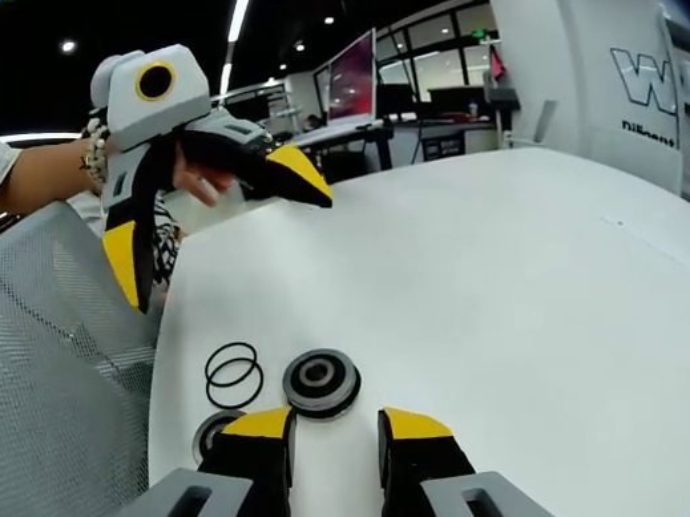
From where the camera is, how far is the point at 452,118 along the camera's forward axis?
66.48 inches

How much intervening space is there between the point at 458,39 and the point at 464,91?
0.947 metres

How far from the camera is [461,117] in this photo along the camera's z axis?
1.733 meters

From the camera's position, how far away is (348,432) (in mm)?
128

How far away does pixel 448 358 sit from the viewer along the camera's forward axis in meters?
0.158

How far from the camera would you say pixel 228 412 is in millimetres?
129

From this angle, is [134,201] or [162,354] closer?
[134,201]

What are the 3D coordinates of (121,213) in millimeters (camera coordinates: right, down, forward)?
(-119, -26, 115)

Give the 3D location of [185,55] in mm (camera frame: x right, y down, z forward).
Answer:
(-104, -136, 127)

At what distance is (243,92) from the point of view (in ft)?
12.430

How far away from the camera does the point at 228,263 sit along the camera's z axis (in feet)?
1.074

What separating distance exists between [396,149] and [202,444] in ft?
5.733

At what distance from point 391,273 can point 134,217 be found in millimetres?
205

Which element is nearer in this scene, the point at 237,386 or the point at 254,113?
the point at 237,386

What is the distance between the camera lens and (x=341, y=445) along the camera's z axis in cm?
12.1

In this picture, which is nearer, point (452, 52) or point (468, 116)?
point (468, 116)

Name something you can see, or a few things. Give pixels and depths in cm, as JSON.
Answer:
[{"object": "dark-rimmed wheel", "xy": [322, 383], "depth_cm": 13.8}]

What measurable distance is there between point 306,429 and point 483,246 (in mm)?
231
